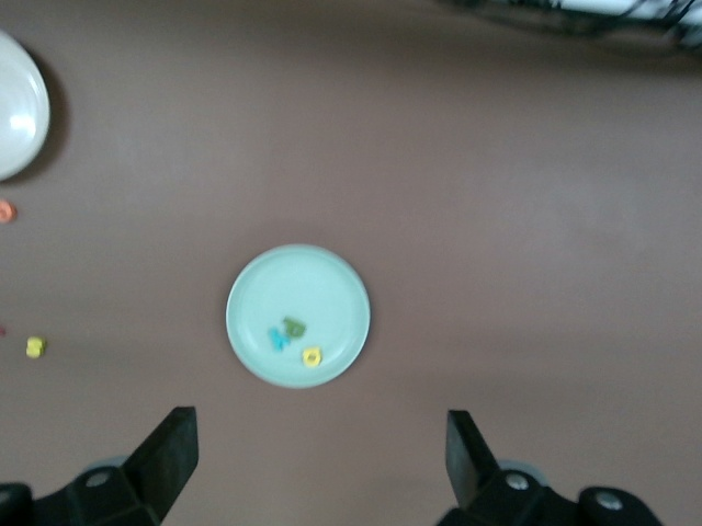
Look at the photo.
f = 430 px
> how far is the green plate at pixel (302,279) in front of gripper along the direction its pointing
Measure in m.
0.439 m or so.
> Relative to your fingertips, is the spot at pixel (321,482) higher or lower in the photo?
The spot at pixel (321,482) is lower in the photo.
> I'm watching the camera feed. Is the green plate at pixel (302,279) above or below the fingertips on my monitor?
The green plate at pixel (302,279) appears above the fingertips in the image.
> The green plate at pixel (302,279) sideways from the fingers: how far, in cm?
About 5.8 cm to the left.
